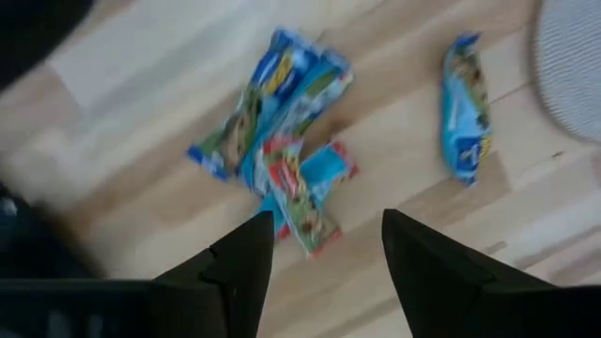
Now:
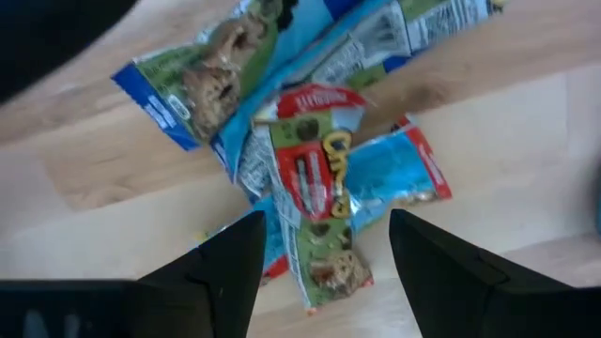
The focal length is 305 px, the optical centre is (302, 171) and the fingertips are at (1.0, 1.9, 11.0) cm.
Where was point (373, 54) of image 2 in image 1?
[302, 115]
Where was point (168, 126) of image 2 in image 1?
[213, 171]
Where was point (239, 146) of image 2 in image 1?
[251, 171]
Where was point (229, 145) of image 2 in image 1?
[246, 172]
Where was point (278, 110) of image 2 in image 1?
[264, 151]
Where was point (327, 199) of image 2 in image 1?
[295, 186]
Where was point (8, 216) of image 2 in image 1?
[133, 239]
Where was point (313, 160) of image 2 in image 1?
[284, 169]
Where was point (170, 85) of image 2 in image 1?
[213, 150]
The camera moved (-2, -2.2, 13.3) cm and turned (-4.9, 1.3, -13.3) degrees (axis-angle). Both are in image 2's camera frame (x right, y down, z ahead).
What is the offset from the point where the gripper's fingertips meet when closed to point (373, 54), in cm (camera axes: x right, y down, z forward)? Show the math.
Match in image 1: (302, 115)
Lens distortion: small
With the camera's turn undone = (302, 115) rotated by (4.9, -1.3, 13.3) degrees = (311, 89)
Disparity in x = 311 - 373 = -62 px
Pixels from centre = 311 - 302 = 9 px
Depth = (focal length × move right - pixels from centre × move ahead) / disparity = (305 × (-2) - 9 × 13.3) / (-62) = (-610 - 119.7) / (-62) = -729.7 / (-62) = 11.8 cm
Right of the camera = (x - centre x) × depth / focal length = (373 - 302) × 11.8 / 305 = 2.7 cm
Down from the camera = (y - centre y) × depth / focal length = (54 - 171) × 11.8 / 305 = -4.5 cm
From the fingertips = (right, down, depth) - fingertips = (2.7, -4.5, 11.8) - (1.0, 1.9, 11.0) = (1.7, -6.4, 0.8) cm
Between the fingers? no
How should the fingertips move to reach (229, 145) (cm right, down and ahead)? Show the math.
Match in image 1: (246, 172)
Lens distortion: small
With the camera's turn undone = (246, 172) rotated by (4.9, -1.3, 13.3) degrees = (243, 132)
Disparity in x = 243 - 229 = 14 px
Pixels from centre = 243 - 302 = -59 px
Depth = (focal length × move right - pixels from centre × move ahead) / disparity = (305 × (-2) - (-59) × 13.3) / 14 = (-610 - (-784.7)) / 14 = 174.7 / 14 = 12.5 cm
Right of the camera = (x - centre x) × depth / focal length = (229 - 302) × 12.5 / 305 = -3.0 cm
Down from the camera = (y - centre y) × depth / focal length = (145 - 171) × 12.5 / 305 = -1.1 cm
From the fingertips = (right, down, depth) - fingertips = (-3.0, -1.1, 12.5) - (1.0, 1.9, 11.0) = (-4.0, -3.0, 1.5) cm
Between the fingers? no
